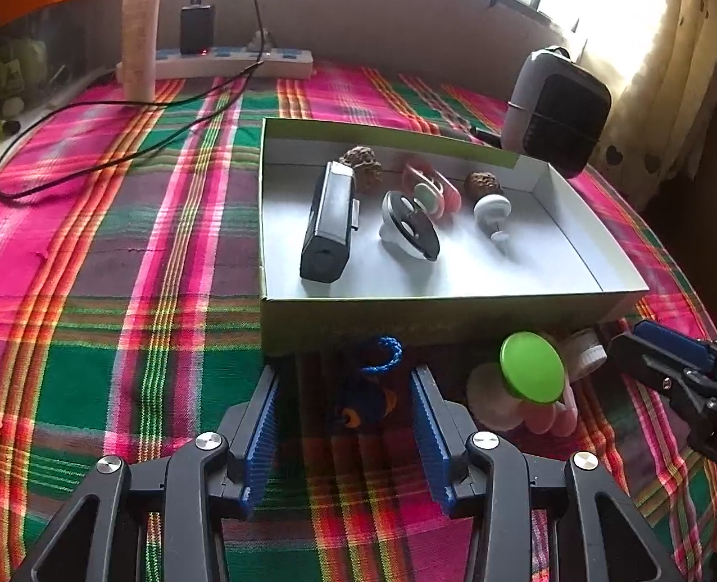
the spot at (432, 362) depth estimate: 14.6 cm
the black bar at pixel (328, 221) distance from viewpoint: 14.6 cm
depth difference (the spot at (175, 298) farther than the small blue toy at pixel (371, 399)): 2.2 cm
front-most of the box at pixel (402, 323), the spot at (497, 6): The box at pixel (402, 323)
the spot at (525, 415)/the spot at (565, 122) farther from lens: The spot at (565, 122)
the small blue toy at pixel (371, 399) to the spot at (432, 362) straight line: 4.2 cm
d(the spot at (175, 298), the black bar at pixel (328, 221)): 7.6 cm
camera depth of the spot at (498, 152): 24.1 cm
